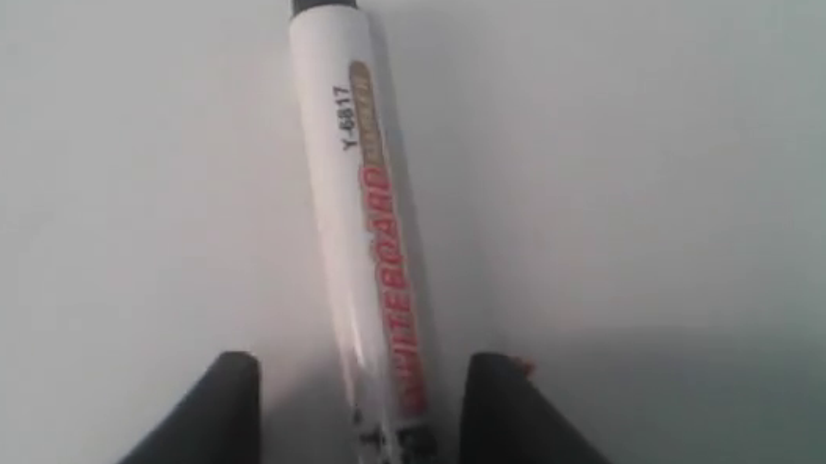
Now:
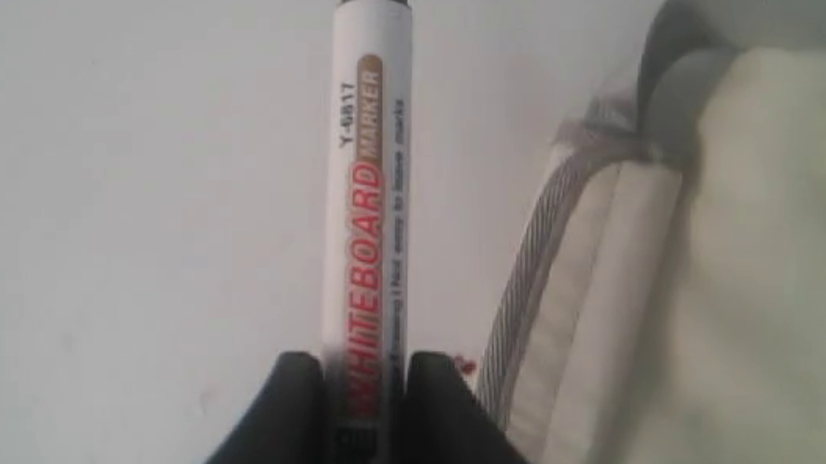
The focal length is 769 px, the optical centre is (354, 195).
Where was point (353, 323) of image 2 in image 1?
moved
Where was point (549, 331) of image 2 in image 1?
out of view
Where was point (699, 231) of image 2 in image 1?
out of view
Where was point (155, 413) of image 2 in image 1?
out of view
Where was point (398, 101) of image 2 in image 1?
moved
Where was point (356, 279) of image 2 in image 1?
moved
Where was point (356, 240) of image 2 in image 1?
moved
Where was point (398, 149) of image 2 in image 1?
moved
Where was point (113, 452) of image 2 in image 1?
out of view
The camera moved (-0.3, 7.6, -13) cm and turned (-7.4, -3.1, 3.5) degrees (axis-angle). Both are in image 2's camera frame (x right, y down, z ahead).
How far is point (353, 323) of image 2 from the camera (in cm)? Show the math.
Same point in image 1: it moved, so can't triangulate
Estimated depth ≈ 10.6 cm
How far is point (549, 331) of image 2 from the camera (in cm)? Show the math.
Same point in image 1: out of view, so can't triangulate
Estimated depth ≈ 22.4 cm
